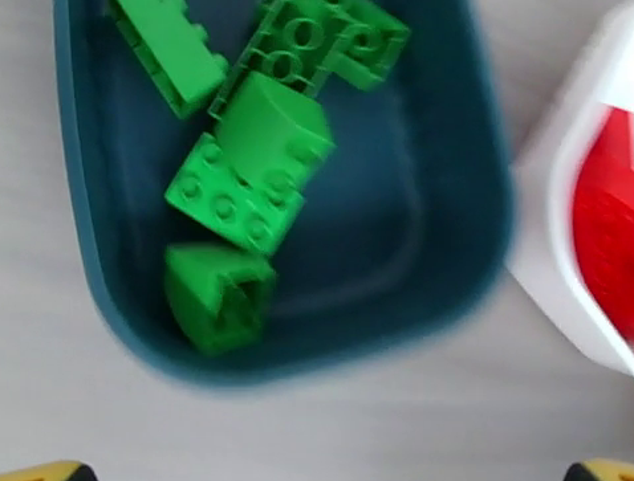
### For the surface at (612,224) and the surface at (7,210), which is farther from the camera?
The surface at (612,224)

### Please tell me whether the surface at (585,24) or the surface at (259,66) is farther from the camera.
The surface at (585,24)

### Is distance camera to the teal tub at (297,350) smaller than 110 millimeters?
No

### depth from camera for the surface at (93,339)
Approx. 223 millimeters

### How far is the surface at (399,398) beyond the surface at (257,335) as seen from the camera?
Approx. 47 millimeters

